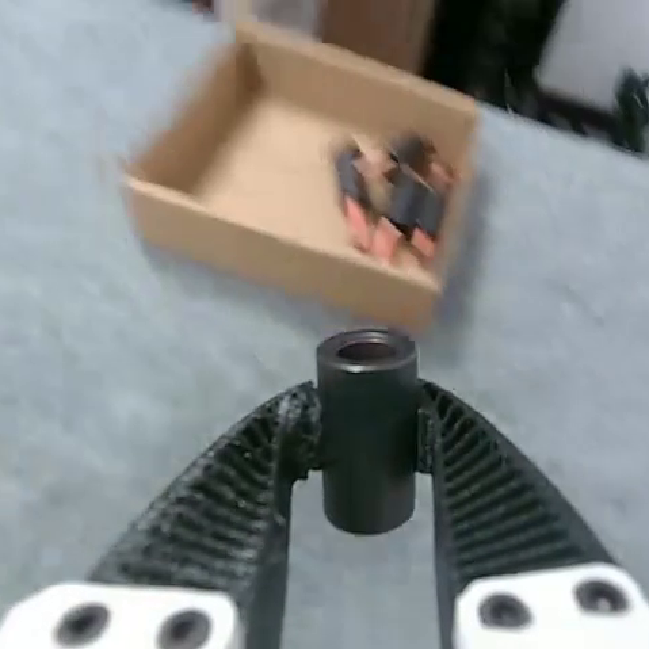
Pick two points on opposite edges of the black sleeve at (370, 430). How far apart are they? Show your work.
True size ≈ 1.7 cm
Opposite edges: (321, 428), (417, 433)
Apparent size = √((417 − 321)² + (433 − 428)²) = 96 px
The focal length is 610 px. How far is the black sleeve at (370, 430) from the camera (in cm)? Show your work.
Depth = focal length × true size ÷ apparent size = 610 × 1.7 ÷ 96 = 10.8 cm
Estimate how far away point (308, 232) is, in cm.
34.4
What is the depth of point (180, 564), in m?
0.080
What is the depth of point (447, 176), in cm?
37.2
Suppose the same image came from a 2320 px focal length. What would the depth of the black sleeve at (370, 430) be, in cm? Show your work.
Depth = focal length × true size ÷ apparent size = 2320 × 1.7 ÷ 96 = 41.1 cm
